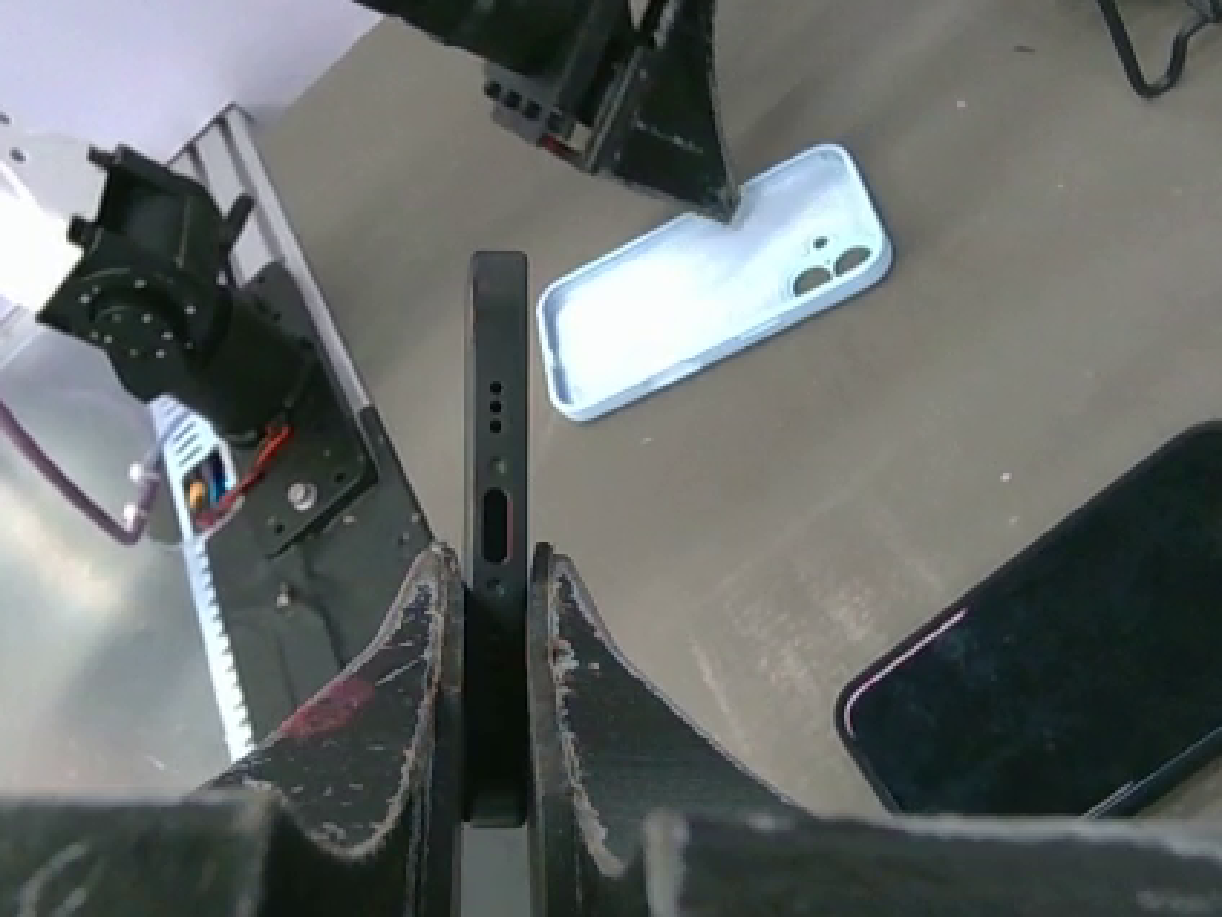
### Does the black phone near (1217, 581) lie within pixel columns 0 to width / 2?
1) yes
2) no
2) no

### Which of the image's two halves, right or left, should you print if you want the black phone in the print?
1) left
2) right
2) right

